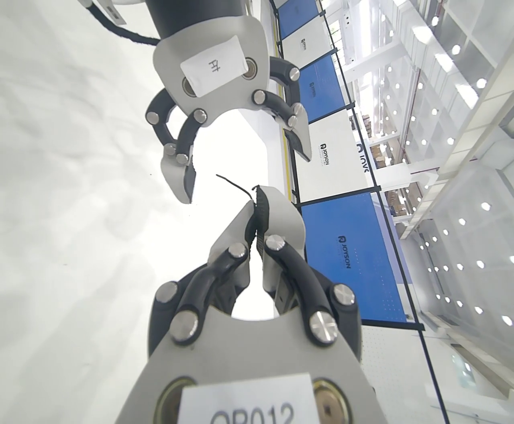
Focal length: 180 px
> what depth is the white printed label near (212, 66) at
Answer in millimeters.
114 mm
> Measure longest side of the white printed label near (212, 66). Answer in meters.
0.039 m
